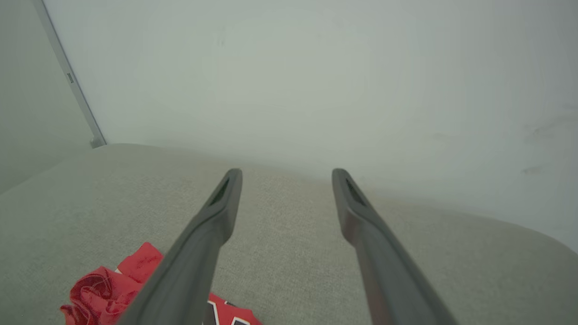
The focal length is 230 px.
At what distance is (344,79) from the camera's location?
1.732ft

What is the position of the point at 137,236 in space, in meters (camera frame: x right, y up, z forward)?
(-0.235, -0.115, 0.343)

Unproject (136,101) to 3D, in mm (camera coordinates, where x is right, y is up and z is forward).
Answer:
(-556, 222, 810)

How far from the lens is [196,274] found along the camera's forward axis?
6.3cm

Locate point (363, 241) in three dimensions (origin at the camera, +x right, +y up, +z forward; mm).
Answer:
(25, -26, 76)

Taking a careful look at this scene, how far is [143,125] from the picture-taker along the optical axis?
0.858 metres

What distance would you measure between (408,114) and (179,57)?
63.7cm

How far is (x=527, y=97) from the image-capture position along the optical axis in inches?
16.68

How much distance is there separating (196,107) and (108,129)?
0.569 meters

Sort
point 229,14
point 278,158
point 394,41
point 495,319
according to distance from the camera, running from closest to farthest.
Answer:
point 495,319 < point 394,41 < point 229,14 < point 278,158

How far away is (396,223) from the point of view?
377mm

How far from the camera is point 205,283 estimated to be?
0.066 meters

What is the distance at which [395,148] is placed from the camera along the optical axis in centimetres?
56.5

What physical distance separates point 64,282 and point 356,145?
0.603 meters

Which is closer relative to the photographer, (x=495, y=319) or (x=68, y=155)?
(x=495, y=319)

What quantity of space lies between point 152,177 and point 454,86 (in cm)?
66.5

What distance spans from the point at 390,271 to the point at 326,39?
534mm

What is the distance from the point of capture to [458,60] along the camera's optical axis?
1.434ft

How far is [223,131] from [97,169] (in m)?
0.339

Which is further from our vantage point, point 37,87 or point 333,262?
point 37,87

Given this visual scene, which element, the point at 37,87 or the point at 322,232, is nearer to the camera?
the point at 322,232

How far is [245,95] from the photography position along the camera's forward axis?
63.5 centimetres

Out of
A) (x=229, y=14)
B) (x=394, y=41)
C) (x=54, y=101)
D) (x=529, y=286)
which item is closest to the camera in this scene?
(x=529, y=286)
